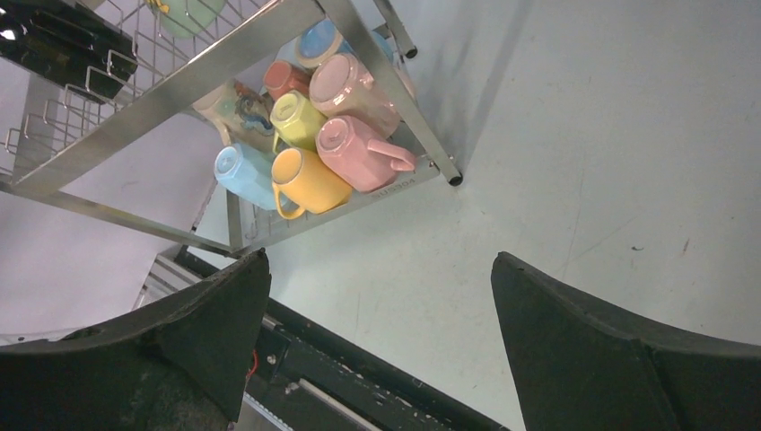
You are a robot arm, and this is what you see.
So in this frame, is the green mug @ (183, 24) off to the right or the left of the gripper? left
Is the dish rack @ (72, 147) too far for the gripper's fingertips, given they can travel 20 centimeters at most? Yes
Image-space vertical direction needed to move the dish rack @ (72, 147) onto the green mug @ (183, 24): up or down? up
